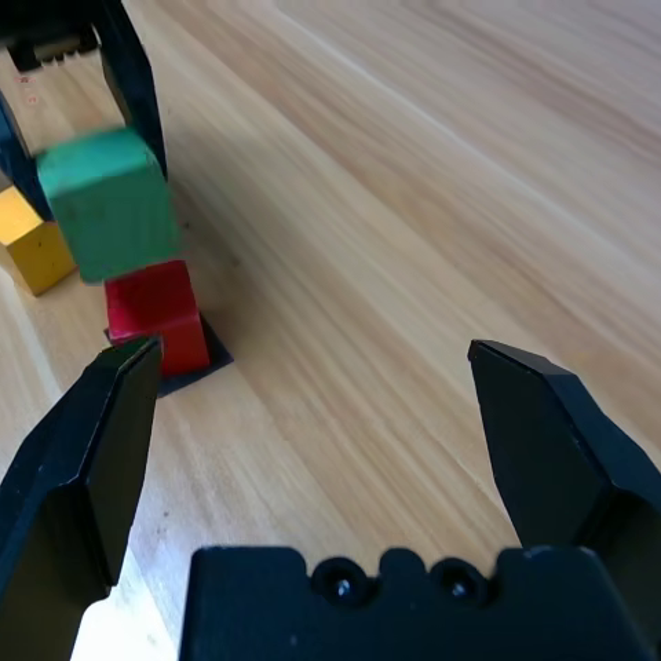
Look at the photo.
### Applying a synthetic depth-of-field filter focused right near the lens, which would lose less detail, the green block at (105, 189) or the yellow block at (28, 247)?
The green block.

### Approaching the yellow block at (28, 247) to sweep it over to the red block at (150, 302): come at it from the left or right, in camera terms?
Left.

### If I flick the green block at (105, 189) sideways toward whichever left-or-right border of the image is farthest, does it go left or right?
Right.

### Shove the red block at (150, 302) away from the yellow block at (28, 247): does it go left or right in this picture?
Right.

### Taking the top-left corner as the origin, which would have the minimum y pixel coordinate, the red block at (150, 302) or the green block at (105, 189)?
The green block.

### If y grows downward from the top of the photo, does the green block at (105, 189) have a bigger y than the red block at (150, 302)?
No.

